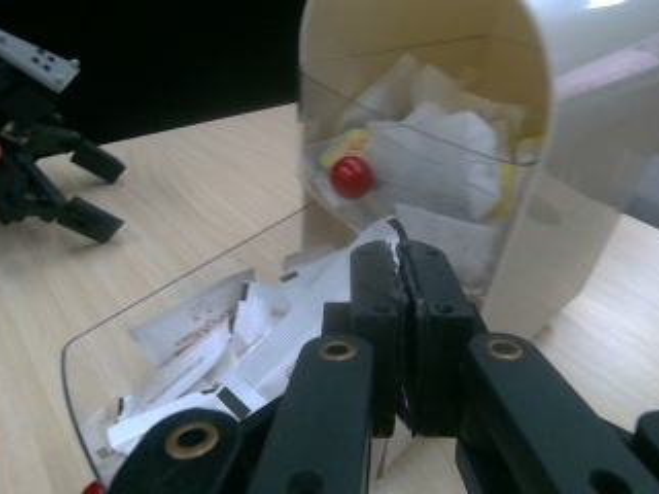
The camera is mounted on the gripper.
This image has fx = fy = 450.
What's the 3D distance the spot at 311,357 to the spot at 629,180? (in millimetres) No need to be exact. around 231 mm
What's the 3D distance the spot at 462,103 to the spot at 132,357? (in millimetres) No need to be exact. around 230 mm
What's the 3D distance the spot at 215,219 to the spot at 493,231? (in millimetres) No need to be exact. around 278 mm
Give me the depth of the spot at 132,357. (in millimetres) No need to be exact. around 267 mm
Do you think the spot at 215,219 or the spot at 509,320 is closer to the camera? the spot at 509,320
What's the camera depth reading for the spot at 493,231? (in millimetres) No need to be exact. around 156 mm
What's the difference between how far the spot at 629,180 is and how far the spot at 311,357 is from the camera? (in millimetres) No need to be exact. around 158 mm
